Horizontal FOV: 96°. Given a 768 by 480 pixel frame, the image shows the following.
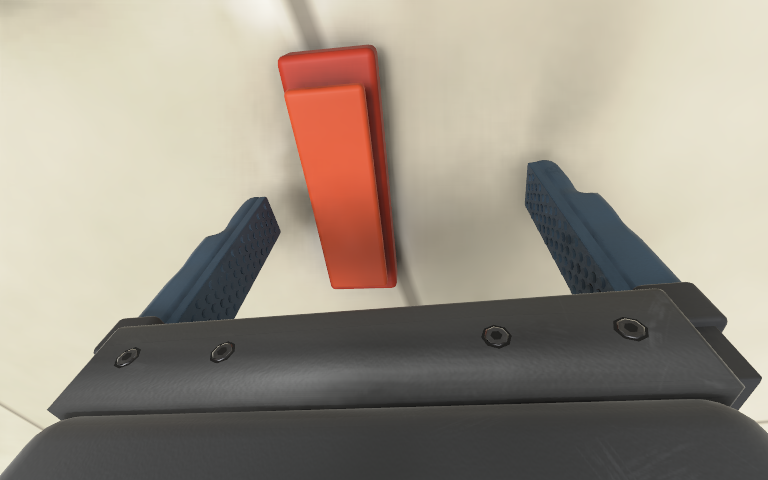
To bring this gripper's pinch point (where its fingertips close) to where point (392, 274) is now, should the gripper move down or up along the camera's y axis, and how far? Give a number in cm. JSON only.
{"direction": "down", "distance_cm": 3.6}

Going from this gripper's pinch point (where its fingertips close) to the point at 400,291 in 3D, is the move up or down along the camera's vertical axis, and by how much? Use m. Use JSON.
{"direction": "down", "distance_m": 0.049}

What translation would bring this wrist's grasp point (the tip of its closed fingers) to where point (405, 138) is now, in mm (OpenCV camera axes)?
(6, -29, 7)

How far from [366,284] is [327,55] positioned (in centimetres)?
10.7

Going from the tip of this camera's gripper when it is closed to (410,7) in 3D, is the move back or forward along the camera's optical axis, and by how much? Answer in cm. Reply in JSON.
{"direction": "back", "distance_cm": 2.1}

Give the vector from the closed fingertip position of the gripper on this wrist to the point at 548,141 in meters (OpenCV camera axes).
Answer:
(0.070, -0.027, 0.004)

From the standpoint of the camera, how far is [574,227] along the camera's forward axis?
9.9 centimetres

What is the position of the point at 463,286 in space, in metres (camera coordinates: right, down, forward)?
(0.048, 0.028, 0.209)

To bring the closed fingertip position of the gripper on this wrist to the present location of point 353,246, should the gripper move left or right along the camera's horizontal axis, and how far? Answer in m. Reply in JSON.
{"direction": "left", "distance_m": 0.019}

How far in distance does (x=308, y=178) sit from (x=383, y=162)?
0.033 meters

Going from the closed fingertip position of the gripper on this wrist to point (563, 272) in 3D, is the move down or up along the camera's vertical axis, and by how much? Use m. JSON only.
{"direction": "down", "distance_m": 0.028}

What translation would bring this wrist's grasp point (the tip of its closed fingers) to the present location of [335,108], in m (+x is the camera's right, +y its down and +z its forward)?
(-0.022, -0.031, -0.024)

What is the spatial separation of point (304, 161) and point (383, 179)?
0.036 metres

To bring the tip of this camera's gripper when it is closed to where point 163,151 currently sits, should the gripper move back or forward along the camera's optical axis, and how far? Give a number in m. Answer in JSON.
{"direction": "forward", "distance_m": 0.019}

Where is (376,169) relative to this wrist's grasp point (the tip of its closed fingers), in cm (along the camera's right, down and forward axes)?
(-0.7, -1.4, 0.1)

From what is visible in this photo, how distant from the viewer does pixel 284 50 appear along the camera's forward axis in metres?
0.141

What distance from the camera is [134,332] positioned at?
2.94 inches

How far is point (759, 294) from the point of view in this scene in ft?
0.650

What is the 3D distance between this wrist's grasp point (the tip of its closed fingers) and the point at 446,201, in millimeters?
37

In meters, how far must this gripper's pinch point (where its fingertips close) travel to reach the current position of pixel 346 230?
0.027
